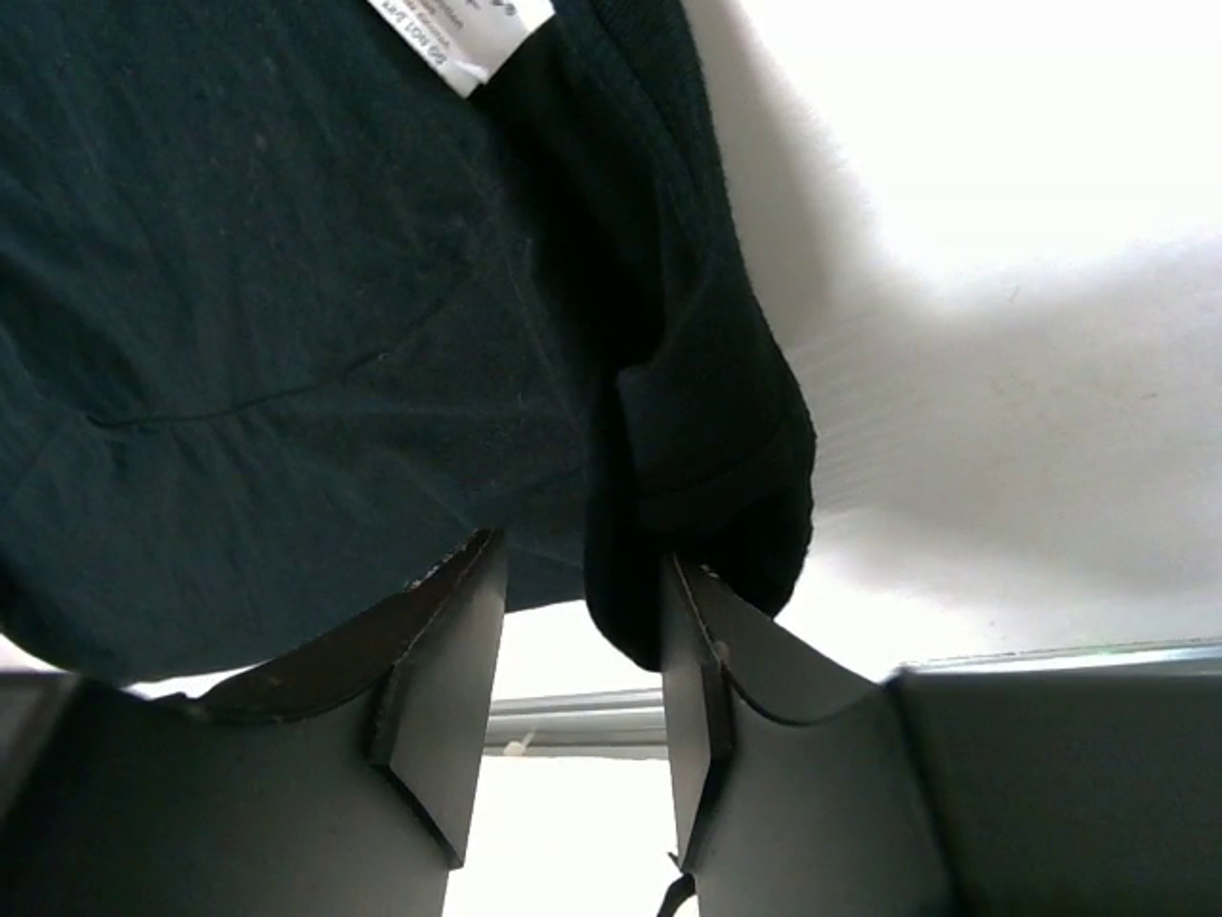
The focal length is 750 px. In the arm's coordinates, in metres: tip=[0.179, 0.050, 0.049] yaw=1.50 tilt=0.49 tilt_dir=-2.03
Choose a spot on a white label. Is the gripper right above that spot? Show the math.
White label: pixel (464, 39)
Spot straight below the gripper: (580, 552)
Offset right in the picture ≈ -0.037 m
Offset up in the picture ≈ 0.083 m
Picture right, in the arm's axes = (cos(yaw), sin(yaw)) = (cos(1.50), sin(1.50)) = (0.071, 0.997)
Picture up, in the arm's axes = (-sin(yaw), cos(yaw)) = (-0.997, 0.071)
Move = offset right * picture right + offset up * picture up = -0.037 * (0.071, 0.997) + 0.083 * (-0.997, 0.071) = (-0.085, -0.031) m
New position = tip + move = (0.179, 0.050) + (-0.085, -0.031) = (0.094, 0.019) m
Distance to move = sqrt((-0.085)^2 + (-0.031)^2) = 0.090 m
Lined up (within 0.02 m)? 0.090 >= 0.02, so no
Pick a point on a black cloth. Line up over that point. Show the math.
Black cloth: pixel (340, 316)
Spot straight below the gripper: (580, 552)
Offset right in the picture ≈ -0.084 m
Offset up in the picture ≈ 0.017 m
Picture right, in the arm's axes = (cos(yaw), sin(yaw)) = (cos(1.50), sin(1.50)) = (0.071, 0.997)
Picture up, in the arm's axes = (-sin(yaw), cos(yaw)) = (-0.997, 0.071)
Move = offset right * picture right + offset up * picture up = -0.084 * (0.071, 0.997) + 0.017 * (-0.997, 0.071) = (-0.023, -0.083) m
New position = tip + move = (0.179, 0.050) + (-0.023, -0.083) = (0.156, -0.033) m
Distance to move = sqrt((-0.023)^2 + (-0.083)^2) = 0.086 m
Already lined up (within 0.02 m)? 0.086 >= 0.02, so no
